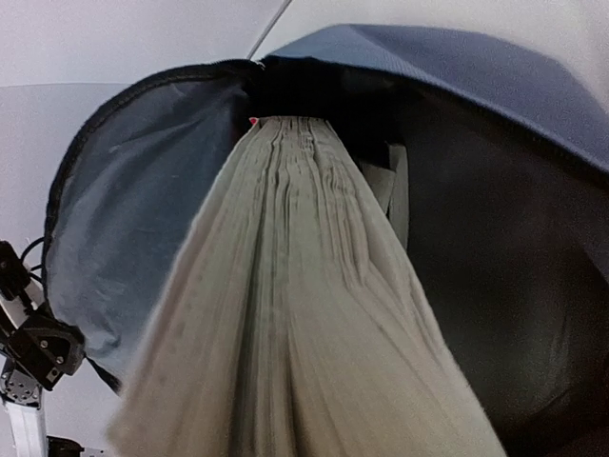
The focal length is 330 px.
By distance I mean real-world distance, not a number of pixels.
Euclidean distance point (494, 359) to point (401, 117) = 0.164 m
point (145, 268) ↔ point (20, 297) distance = 0.172 m
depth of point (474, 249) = 0.158 m
